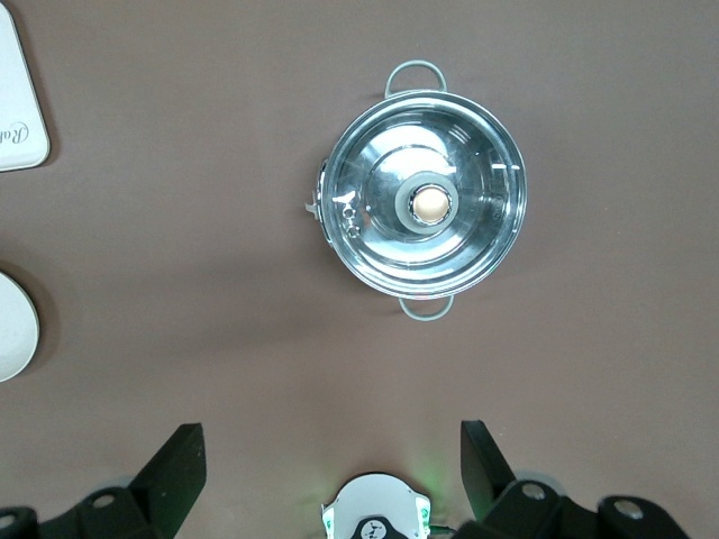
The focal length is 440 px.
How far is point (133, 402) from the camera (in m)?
0.707
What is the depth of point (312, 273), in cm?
65.8
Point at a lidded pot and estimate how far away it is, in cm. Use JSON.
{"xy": [422, 207], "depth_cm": 46.0}
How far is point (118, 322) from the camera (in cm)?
67.5
